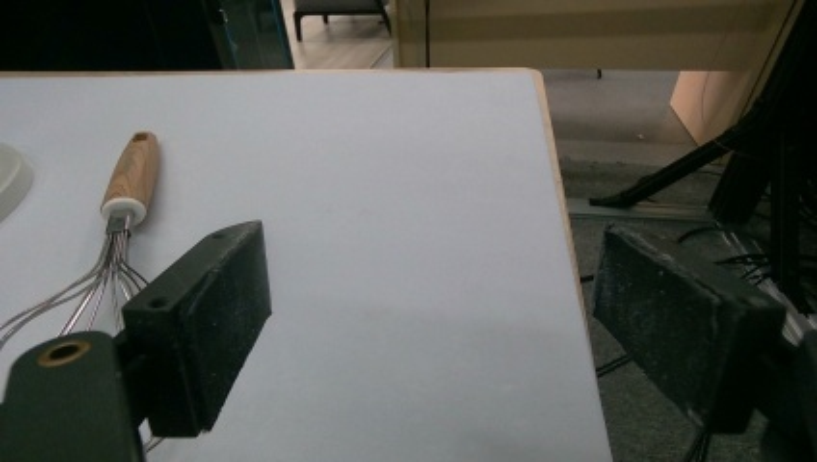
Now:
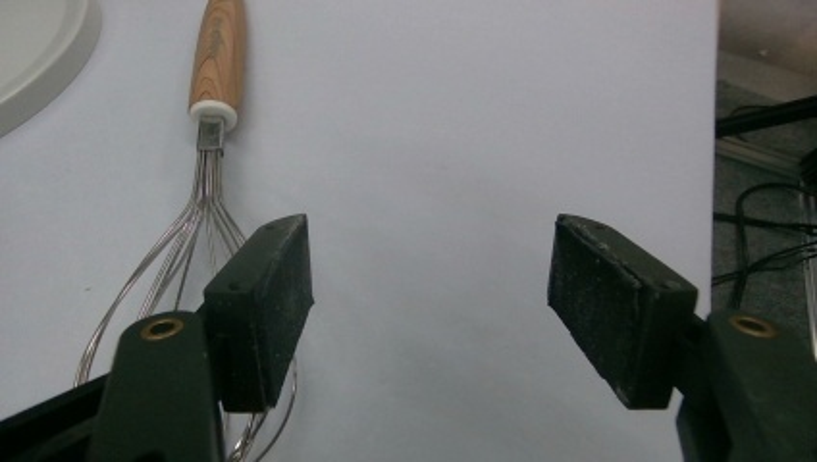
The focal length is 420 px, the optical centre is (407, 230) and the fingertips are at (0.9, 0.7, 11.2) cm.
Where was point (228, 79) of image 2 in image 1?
[137, 183]
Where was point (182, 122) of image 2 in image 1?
[95, 228]
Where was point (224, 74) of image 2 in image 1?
[134, 180]
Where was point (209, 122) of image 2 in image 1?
[118, 216]
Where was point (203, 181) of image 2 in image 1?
[109, 250]
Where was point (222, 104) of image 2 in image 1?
[130, 200]
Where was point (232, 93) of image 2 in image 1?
[140, 192]
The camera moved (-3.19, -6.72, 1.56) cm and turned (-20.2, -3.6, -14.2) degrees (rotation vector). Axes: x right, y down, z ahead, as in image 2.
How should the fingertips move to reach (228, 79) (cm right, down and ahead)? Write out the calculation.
In image 1: (137, 183)
Lens distortion: small
With the camera's turn undone = (137, 183) rotated by (20.2, 3.6, 14.2) degrees = (179, -46)
Parallax in y = -46 - 79 = -125 px
Pixels from centre = -46 - 230 = -276 px
Depth = (focal length * move down - pixels from centre * move ahead) / parallax = (420 * (-6.72) - (-276) * 1.56) / (-125) = (-2822.4 - (-430.56)) / (-125) = -2391.84 / (-125) = 19.1 cm
Right of the camera = (x - centre x) * depth / focal length = (228 - 407) * 19.1 / 420 = -8.1 cm
Down from the camera = (y - centre y) * depth / focal length = (79 - 230) * 19.1 / 420 = -6.9 cm
Offset = (right, down, depth) - fingertips = (-8.1, -6.9, 19.1) - (0.9, 0.7, 11.2) = (-9.0, -7.6, 7.9) cm
Would the fingertips close on that exact spot? no
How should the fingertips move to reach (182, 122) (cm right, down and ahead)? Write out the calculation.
In image 1: (95, 228)
Lens distortion: small
With the camera's turn undone = (95, 228) rotated by (20.2, 3.6, 14.2) degrees = (135, -2)
Parallax in y = -2 - 122 = -124 px
Pixels from centre = -2 - 230 = -232 px
Depth = (focal length * move down - pixels from centre * move ahead) / parallax = (420 * (-6.72) - (-232) * 1.56) / (-124) = (-2822.4 - (-361.92)) / (-124) = -2460.48 / (-124) = 19.8 cm
Right of the camera = (x - centre x) * depth / focal length = (182 - 407) * 19.8 / 420 = -10.6 cm
Down from the camera = (y - centre y) * depth / focal length = (122 - 230) * 19.8 / 420 = -5.1 cm
Offset = (right, down, depth) - fingertips = (-10.6, -5.1, 19.8) - (0.9, 0.7, 11.2) = (-11.5, -5.8, 8.6) cm
Would the fingertips close on that exact spot? no
